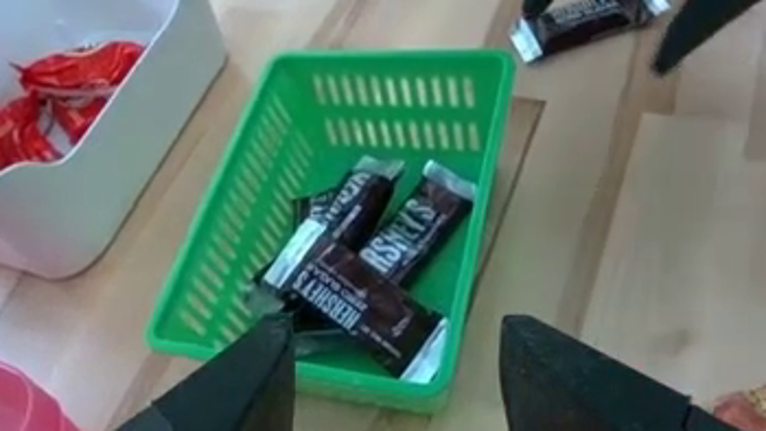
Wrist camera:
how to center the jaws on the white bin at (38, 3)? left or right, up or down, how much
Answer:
Left: 19.9 cm and up: 3.2 cm
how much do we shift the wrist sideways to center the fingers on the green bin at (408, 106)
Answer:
Right: 2.2 cm
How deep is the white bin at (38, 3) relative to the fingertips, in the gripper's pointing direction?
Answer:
37.0 cm
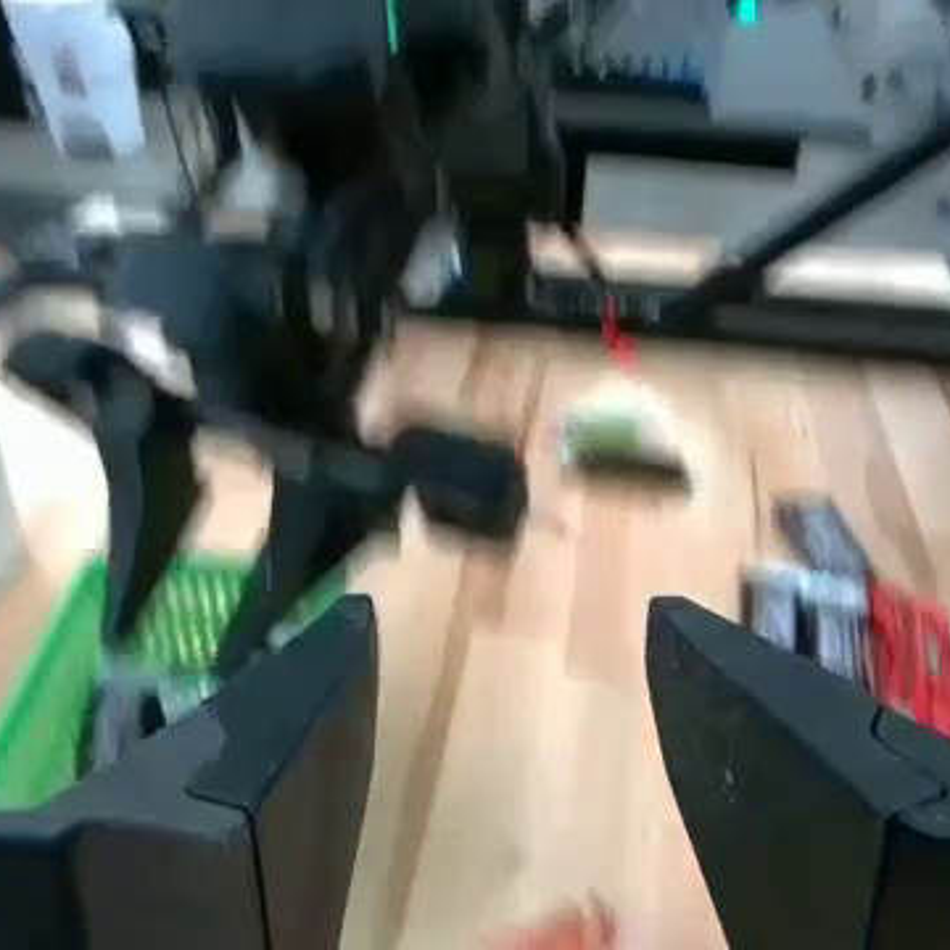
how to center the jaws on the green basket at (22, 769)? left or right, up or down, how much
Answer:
Left: 15.7 cm and down: 14.1 cm
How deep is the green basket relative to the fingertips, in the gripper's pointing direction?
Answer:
14.9 cm
